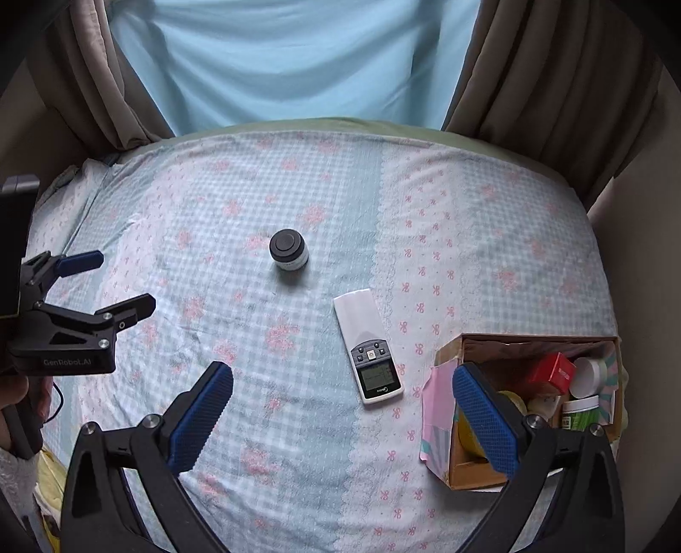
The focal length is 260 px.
If the goal is to get the red carton @ 553,372 farther from the photo's vertical midline, should I tap its right or left side?
A: left
B: right
A
Would the red carton @ 553,372 be cut away before the middle if you cropped the photo bit by bit from its left side?
A: no
B: yes
A
